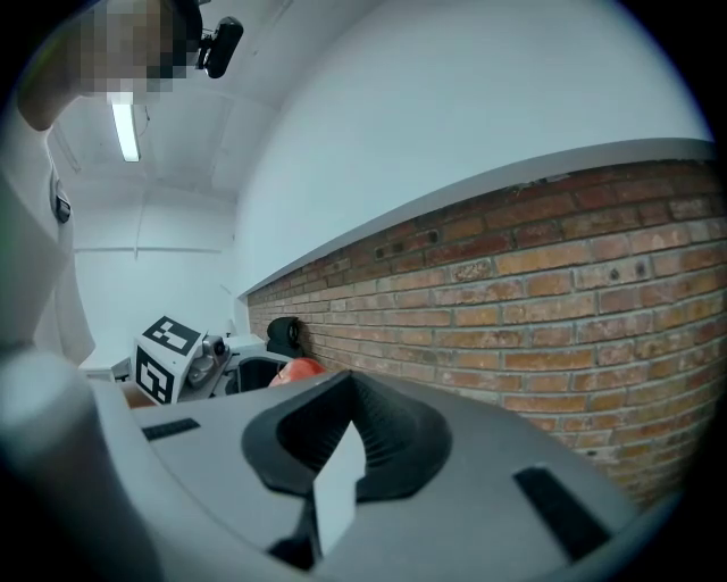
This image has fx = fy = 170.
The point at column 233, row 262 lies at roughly 2.035 meters from the camera.
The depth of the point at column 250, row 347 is 1.005 meters.
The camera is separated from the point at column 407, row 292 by 0.516 meters.
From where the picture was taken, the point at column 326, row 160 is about 0.552 meters away.
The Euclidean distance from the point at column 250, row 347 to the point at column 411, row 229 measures 1.182 meters.
